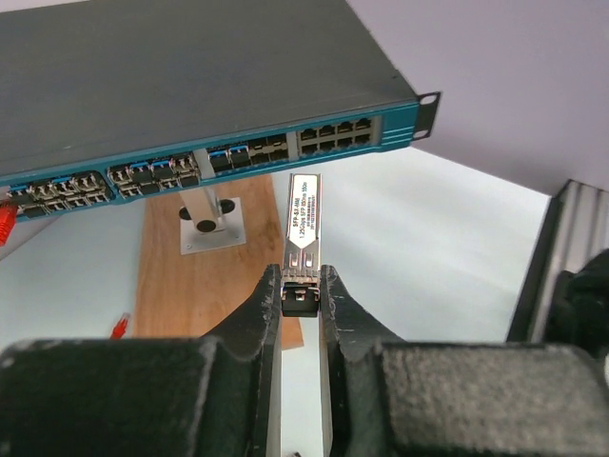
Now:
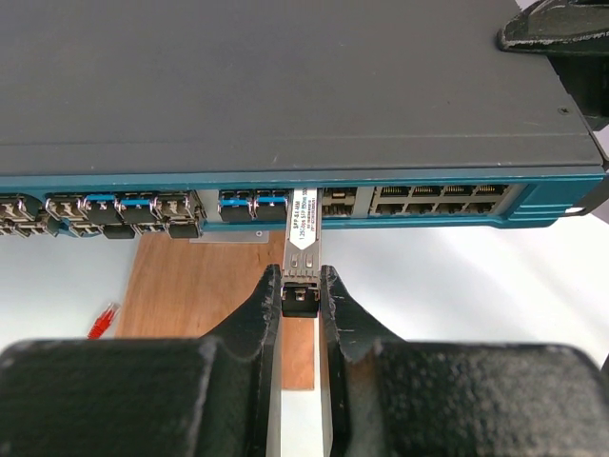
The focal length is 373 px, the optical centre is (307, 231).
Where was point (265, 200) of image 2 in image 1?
[234, 149]
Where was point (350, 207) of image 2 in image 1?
[286, 151]
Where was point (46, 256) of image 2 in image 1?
[59, 290]
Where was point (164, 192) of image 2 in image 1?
[175, 155]
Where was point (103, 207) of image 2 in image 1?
[141, 170]
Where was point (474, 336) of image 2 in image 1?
[423, 281]
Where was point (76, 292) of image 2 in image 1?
[91, 313]
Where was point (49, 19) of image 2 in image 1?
[80, 81]
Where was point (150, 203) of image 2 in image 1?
[169, 162]
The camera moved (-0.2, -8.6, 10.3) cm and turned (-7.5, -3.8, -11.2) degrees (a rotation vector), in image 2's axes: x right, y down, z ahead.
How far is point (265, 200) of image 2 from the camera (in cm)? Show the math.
Same point in image 1: (234, 149)
Lens distortion: small
Without the rotation = (234, 149) rotated by (7.5, 3.8, 11.2) degrees = (279, 87)
Disparity in y = 87 − 200 = -113 px
Pixels from centre = 87 − 231 = -144 px
Depth = (focal length × move down − pixels from centre × move ahead) / disparity = (373 × (-8.6) − (-144) × 10.3) / (-113) = (-3207.8 − (-1483.2)) / (-113) = -1724.6 / (-113) = 15.3 cm
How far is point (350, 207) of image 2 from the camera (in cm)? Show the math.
Same point in image 1: (286, 151)
Lens distortion: small
Without the rotation = (286, 151) rotated by (7.5, 3.8, 11.2) degrees = (332, 98)
Disparity in y = 98 − 207 = -109 px
Pixels from centre = 98 − 231 = -133 px
Depth = (focal length × move down − pixels from centre × move ahead) / disparity = (373 × (-8.6) − (-133) × 10.3) / (-109) = (-3207.8 − (-1369.9)) / (-109) = -1837.9 / (-109) = 16.9 cm
